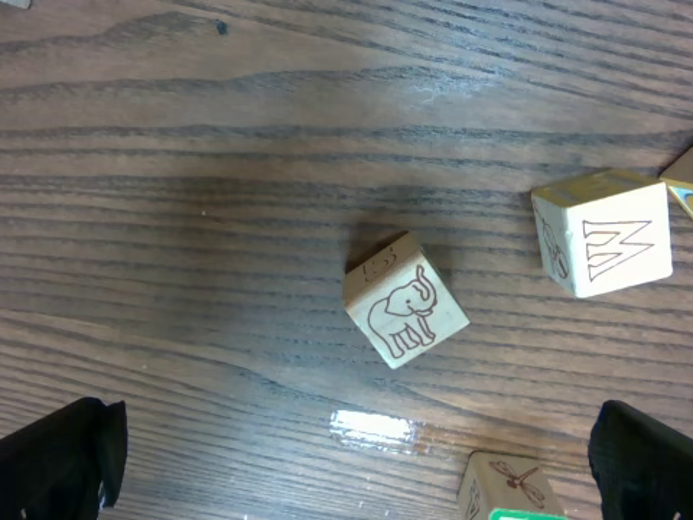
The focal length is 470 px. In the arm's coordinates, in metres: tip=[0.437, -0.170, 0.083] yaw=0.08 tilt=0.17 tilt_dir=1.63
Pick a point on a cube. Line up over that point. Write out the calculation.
Cube: at (601, 210)
Going straight down, the gripper lands at: (337, 299)
Error right in the image ~ 0.079 m
Error up in the image ~ 0.035 m
Image right, in the arm's axes = (cos(yaw), sin(yaw)) = (cos(0.08), sin(0.08)) = (0.997, 0.080)
Image up, in the arm's axes = (-sin(yaw), cos(yaw)) = (-0.080, 0.997)
Move = error right * image right + error up * image up = 0.079 * (0.997, 0.080) + 0.035 * (-0.080, 0.997) = (0.076, 0.041) m
Goal = tip + move = (0.437, -0.170) + (0.076, 0.041) = (0.513, -0.129) m
Distance to move = sqrt(0.076**2 + 0.041**2) = 0.086 m
Lined up already (within 0.02 m)? 0.086 >= 0.02, so no
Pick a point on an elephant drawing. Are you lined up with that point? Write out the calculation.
Elephant drawing: at (399, 312)
Going straight down, the gripper lands at: (337, 299)
Error right in the image ~ 0.020 m
Error up in the image ~ 0.001 m
Image right, in the arm's axes = (cos(yaw), sin(yaw)) = (cos(0.08), sin(0.08)) = (0.997, 0.080)
Image up, in the arm's axes = (-sin(yaw), cos(yaw)) = (-0.080, 0.997)
Move = error right * image right + error up * image up = 0.020 * (0.997, 0.080) + 0.001 * (-0.080, 0.997) = (0.020, 0.003) m
Goal = tip + move = (0.437, -0.170) + (0.020, 0.003) = (0.457, -0.167) m
Distance to move = sqrt(0.020**2 + 0.003**2) = 0.02022 m
Lined up (within 0.02 m)? 0.02022 >= 0.02, so no
